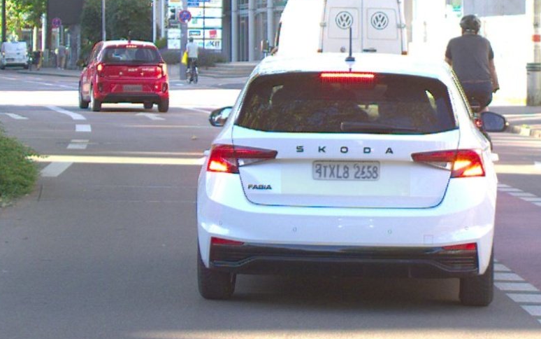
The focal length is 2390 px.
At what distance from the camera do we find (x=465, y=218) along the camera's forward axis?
1294 cm

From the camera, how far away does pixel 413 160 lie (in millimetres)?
12951

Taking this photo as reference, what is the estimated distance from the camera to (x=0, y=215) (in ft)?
64.9

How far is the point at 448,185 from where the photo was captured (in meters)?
13.0

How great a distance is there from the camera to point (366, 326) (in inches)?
506

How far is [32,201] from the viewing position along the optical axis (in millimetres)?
21250
